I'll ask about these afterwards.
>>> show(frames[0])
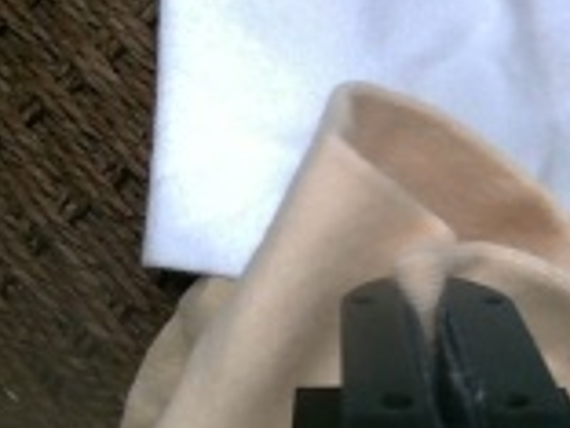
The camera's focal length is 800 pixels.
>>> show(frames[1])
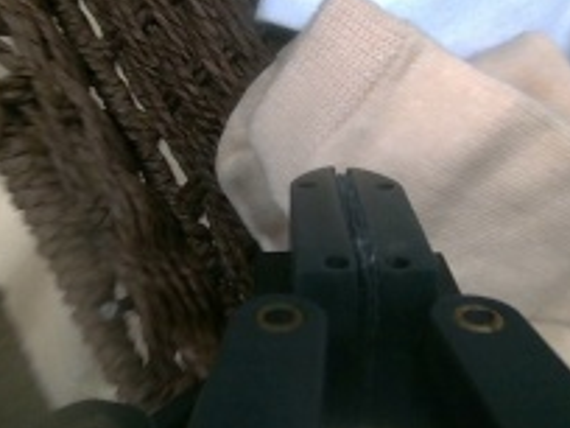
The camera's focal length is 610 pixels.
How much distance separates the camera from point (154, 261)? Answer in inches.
5.6 in.
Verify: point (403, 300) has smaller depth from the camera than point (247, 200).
Yep.
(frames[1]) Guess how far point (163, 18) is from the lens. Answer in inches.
7.0 in.
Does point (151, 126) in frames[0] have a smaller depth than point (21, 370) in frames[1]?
Nope.
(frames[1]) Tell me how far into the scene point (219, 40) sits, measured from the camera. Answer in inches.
6.9 in.
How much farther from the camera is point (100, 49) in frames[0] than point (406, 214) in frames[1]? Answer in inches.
4.1 in.
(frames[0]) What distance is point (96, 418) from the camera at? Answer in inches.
6.9 in.
